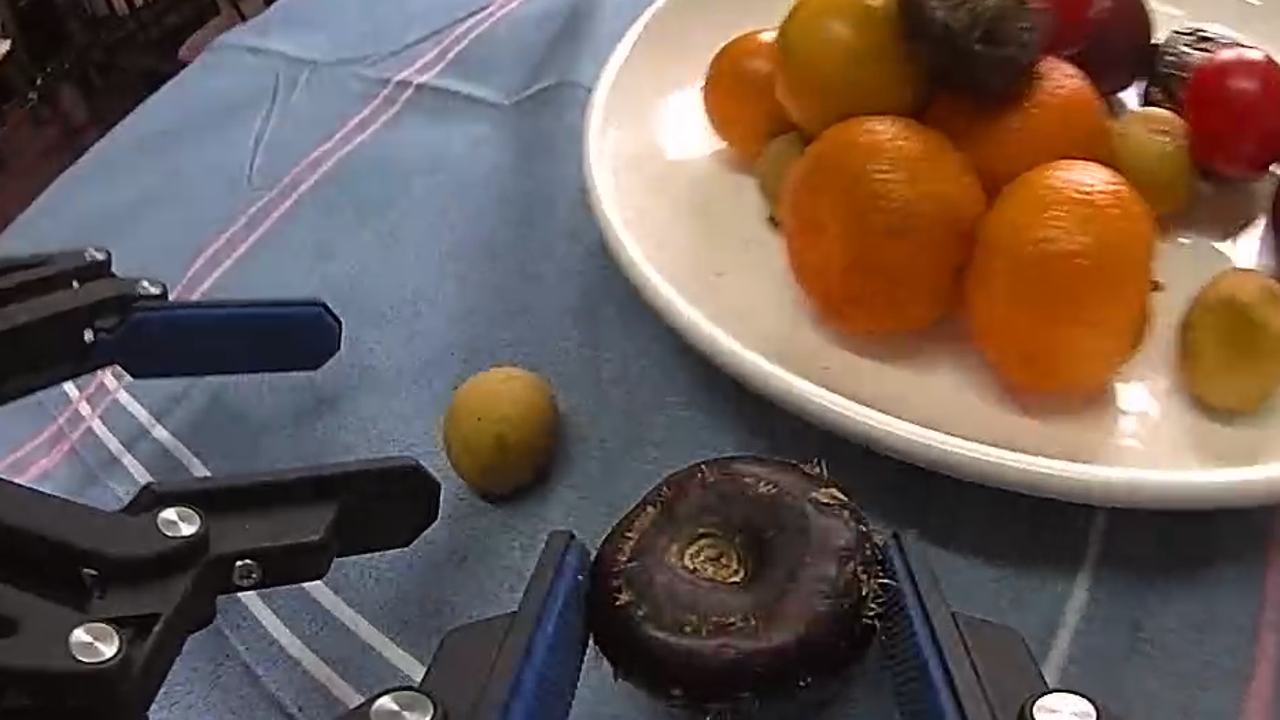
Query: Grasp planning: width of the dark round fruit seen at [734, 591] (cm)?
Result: 3.9 cm.
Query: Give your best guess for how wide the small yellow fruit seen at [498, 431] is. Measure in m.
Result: 0.024 m.
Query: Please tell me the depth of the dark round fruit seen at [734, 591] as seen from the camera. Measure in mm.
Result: 111 mm.
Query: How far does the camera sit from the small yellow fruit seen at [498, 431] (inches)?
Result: 6.5 in.
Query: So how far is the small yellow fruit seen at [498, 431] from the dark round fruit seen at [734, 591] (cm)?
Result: 7.5 cm.
